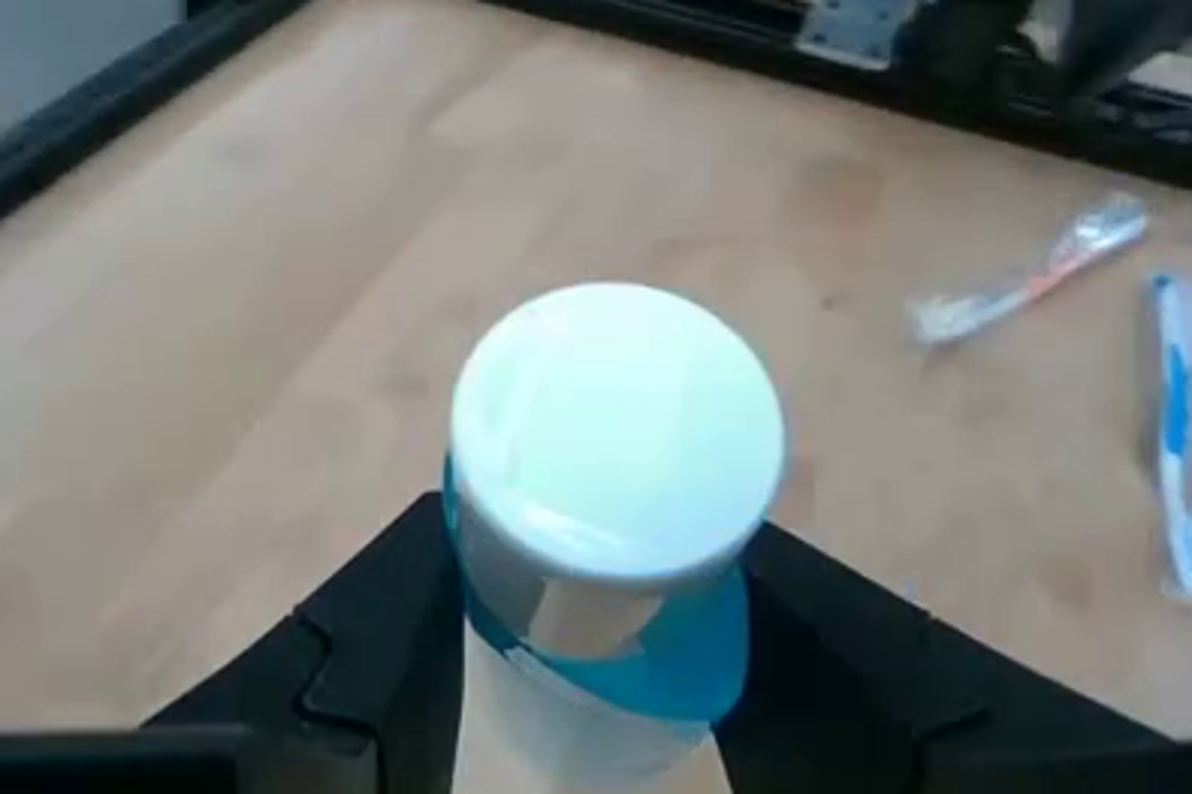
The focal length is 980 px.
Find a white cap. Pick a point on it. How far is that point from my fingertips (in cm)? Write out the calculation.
Where the fingertips would meet: at (575, 528), depth ≈ 11.0 cm
White cap: at (614, 406), depth ≈ 7.0 cm
Forward = object depth - fingertip depth = 7.0 - 11.0 = -4.0 cm
Right of the fingertips ≈ -0.1 cm
Down from the fingertips ≈ -1.6 cm
Total distance = √(forward² + right² + down²) = √((-4.0)² + (-0.1)² + (-1.6)²) = 4.3 cm
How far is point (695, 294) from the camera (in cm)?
41.4
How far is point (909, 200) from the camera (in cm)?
47.7
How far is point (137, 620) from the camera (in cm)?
28.7
